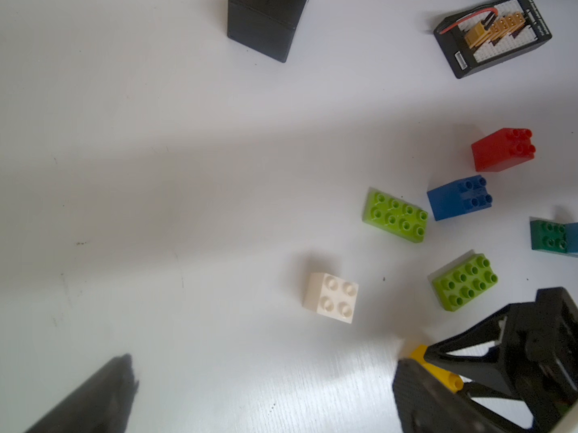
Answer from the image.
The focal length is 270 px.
Please work out how wide the lime brick near (398, 217) is. I need it in cm. 3 cm
How wide is the blue square brick near (463, 197), for grasping purposes in cm? 3 cm
The lime brick near (398, 217) — real length in cm? 6 cm
